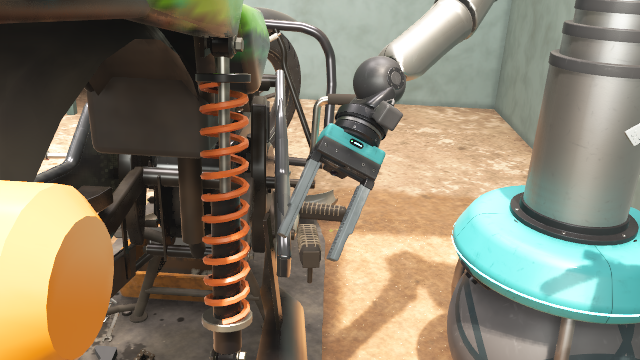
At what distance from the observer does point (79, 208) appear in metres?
0.09

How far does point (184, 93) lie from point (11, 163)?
0.46m

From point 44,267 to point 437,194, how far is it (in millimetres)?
1954

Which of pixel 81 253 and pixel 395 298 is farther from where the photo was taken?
pixel 395 298

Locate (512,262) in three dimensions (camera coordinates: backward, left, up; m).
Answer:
(-0.800, -0.283, -0.121)

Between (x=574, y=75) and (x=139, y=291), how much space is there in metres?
1.03

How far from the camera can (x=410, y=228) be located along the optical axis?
1.72 meters

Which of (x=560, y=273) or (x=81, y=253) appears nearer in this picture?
(x=81, y=253)

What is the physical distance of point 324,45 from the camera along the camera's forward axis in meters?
1.39

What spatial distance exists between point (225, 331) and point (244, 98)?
0.25m

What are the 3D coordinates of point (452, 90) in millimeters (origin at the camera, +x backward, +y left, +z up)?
(-3170, -772, 521)

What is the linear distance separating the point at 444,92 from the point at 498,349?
8.158 ft

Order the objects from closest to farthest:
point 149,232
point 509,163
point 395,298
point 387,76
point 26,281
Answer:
1. point 26,281
2. point 387,76
3. point 149,232
4. point 395,298
5. point 509,163

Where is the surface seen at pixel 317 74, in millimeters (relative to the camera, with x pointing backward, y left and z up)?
(-3179, 15, 616)

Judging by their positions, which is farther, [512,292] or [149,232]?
[149,232]

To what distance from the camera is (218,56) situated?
546 millimetres

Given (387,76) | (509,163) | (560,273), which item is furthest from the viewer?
(509,163)

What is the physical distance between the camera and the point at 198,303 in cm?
129.1

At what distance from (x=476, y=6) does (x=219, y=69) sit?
417mm

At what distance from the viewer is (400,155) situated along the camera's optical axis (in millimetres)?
2362

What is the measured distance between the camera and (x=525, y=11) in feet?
8.95

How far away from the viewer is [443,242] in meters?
1.64

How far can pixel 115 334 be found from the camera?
1.18 metres
